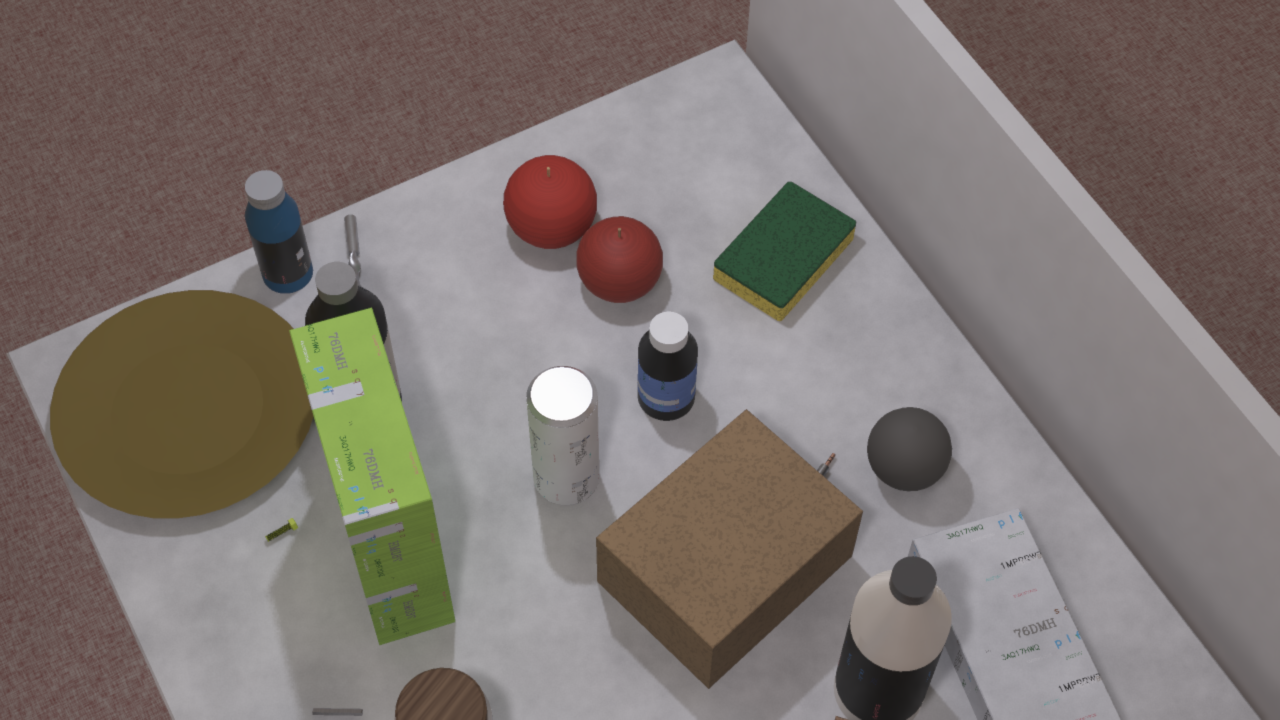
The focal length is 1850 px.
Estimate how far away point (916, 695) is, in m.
1.324
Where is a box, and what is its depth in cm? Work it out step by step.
Pixel: (375, 474)
Edges: (334, 487), (420, 463)
Size in the image = √((420 − 334)² + (487 − 463)²) = 89 px
Real size ≈ 6.0 cm
Depth = focal length × real size ÷ size in the image = 1850 × 6.0 ÷ 89 = 124.7 cm
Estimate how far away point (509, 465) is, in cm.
148.9
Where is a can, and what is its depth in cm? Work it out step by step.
Pixel: (564, 434)
Edges: (530, 436), (598, 434)
Size in the image = √((598 − 530)² + (436 − 434)²) = 68 px
Real size ≈ 5.1 cm
Depth = focal length × real size ÷ size in the image = 1850 × 5.1 ÷ 68 = 138.8 cm
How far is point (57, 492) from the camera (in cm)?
250.1
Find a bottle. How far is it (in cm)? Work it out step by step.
Pixel: (892, 643)
Edges: (847, 628), (940, 653)
Size in the image = √((940 − 847)² + (653 − 628)²) = 96 px
Real size ≈ 6.5 cm
Depth = focal length × real size ÷ size in the image = 1850 × 6.5 ÷ 96 = 125.3 cm
